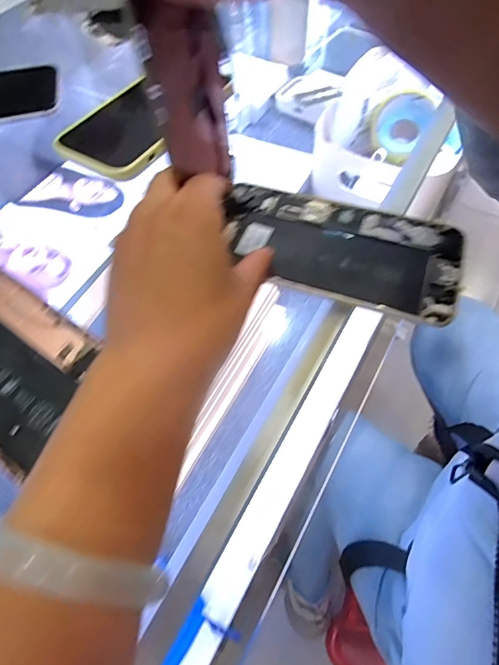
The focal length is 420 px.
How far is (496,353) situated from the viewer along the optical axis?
57.4 centimetres

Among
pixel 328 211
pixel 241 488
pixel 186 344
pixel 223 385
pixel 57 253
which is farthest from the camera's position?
pixel 57 253

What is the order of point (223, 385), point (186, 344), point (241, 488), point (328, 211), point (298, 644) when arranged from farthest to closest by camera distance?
point (298, 644), point (328, 211), point (223, 385), point (241, 488), point (186, 344)

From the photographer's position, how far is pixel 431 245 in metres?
0.260

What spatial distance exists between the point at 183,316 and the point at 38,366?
10.1 centimetres

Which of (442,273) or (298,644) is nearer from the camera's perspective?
(442,273)

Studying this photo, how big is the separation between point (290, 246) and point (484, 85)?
0.129 meters

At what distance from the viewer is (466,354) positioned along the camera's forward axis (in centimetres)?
59.6

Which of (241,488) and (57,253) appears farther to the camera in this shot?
(57,253)

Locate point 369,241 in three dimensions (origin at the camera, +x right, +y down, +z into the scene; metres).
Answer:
(0.076, -0.057, 0.261)

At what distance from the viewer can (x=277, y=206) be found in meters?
0.283

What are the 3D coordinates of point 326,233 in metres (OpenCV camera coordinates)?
(0.049, -0.063, 0.266)

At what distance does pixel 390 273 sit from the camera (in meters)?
0.250

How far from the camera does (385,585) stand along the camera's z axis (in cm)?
44.1

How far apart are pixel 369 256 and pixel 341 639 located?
3.064 ft

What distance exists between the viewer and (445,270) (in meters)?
0.249

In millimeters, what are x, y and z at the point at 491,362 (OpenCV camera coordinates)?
(331, 41, 571)

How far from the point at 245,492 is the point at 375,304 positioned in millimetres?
125

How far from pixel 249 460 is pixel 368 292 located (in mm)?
116

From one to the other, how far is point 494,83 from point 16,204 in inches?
24.99

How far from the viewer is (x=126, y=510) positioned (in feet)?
0.446

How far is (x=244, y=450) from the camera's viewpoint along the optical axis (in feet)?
0.735

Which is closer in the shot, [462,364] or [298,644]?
[462,364]
